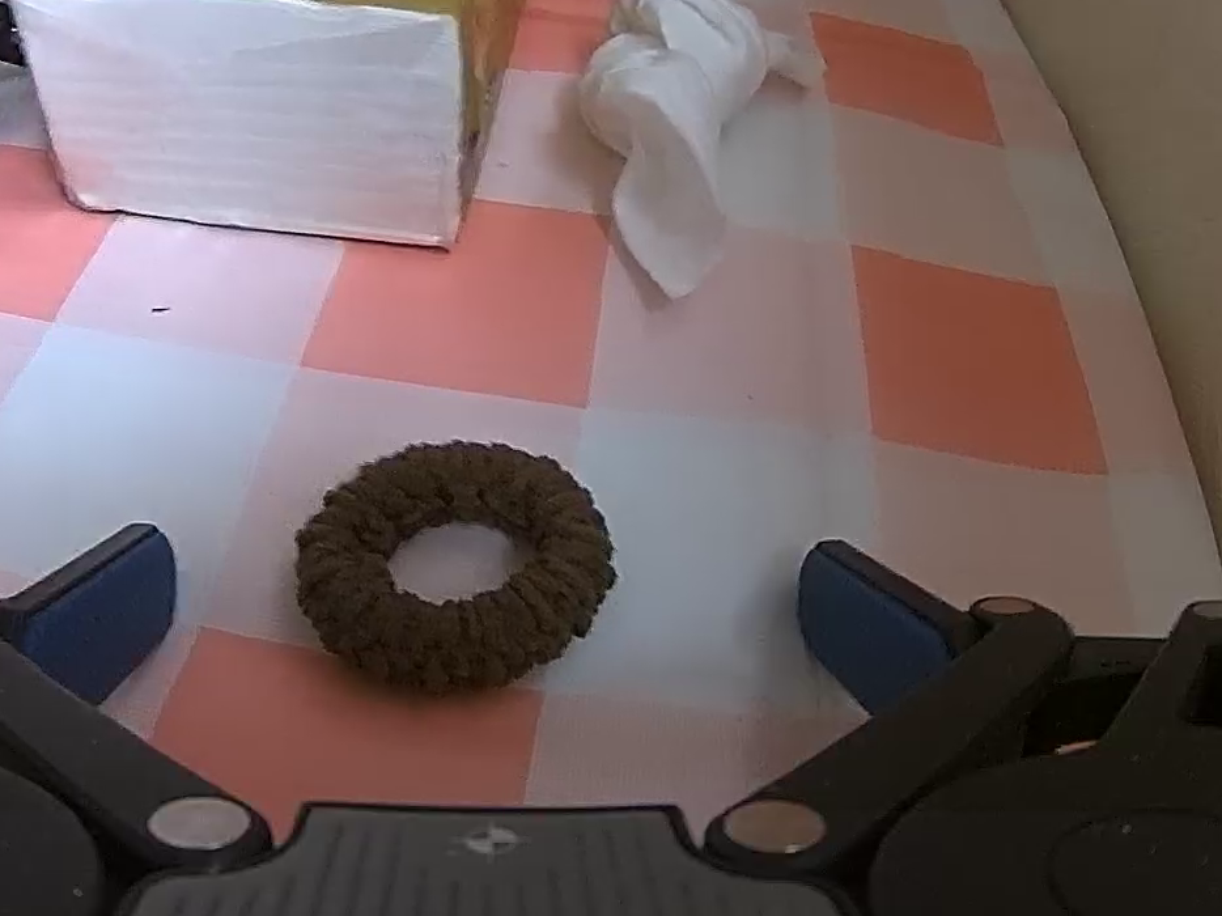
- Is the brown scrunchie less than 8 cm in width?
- Yes
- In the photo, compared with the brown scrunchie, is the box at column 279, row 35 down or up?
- Up
